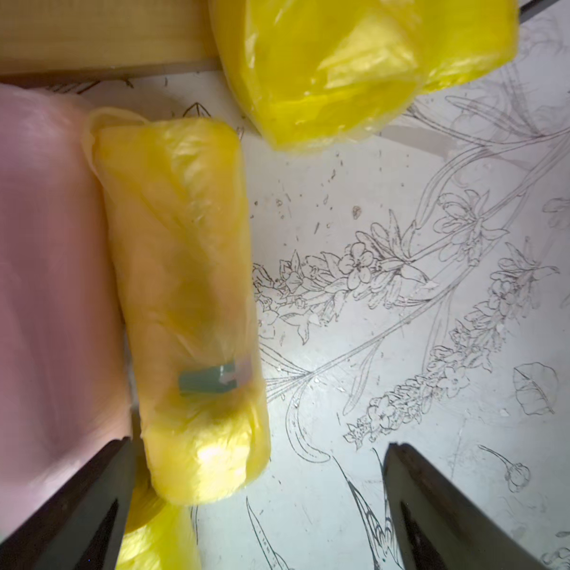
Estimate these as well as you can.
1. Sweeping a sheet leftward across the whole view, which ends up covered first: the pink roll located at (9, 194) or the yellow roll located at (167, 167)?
the yellow roll
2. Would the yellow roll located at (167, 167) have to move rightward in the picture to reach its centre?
yes
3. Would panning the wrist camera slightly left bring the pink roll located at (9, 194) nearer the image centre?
yes
